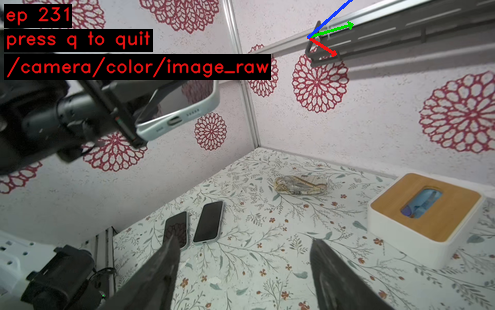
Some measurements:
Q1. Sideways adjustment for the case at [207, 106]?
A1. Something like 2.8 cm to the left.

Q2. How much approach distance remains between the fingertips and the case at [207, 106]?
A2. It's 7.3 cm.

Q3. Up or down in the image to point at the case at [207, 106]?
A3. Up, in the camera frame.

